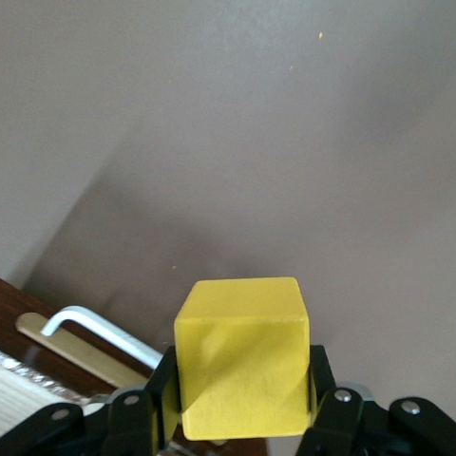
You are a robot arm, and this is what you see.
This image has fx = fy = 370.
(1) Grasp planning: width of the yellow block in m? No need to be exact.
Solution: roughly 0.05 metres
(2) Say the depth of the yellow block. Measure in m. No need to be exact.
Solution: roughly 0.13 metres
